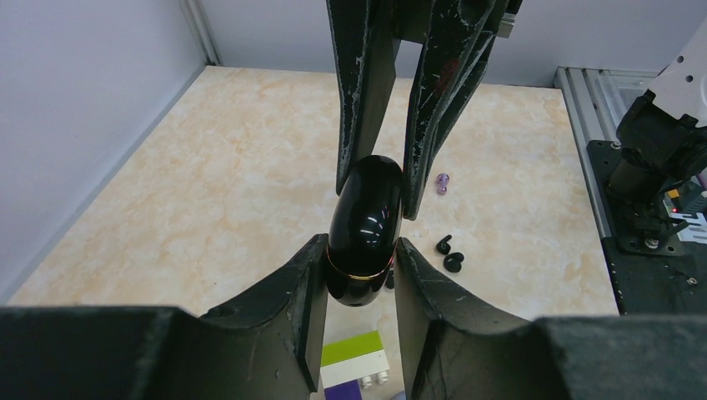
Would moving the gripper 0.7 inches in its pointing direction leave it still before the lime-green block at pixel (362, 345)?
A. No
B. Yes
B.
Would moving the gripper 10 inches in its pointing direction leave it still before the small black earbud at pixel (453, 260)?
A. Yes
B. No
B.
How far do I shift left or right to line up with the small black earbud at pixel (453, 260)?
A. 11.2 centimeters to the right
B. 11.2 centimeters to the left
A.
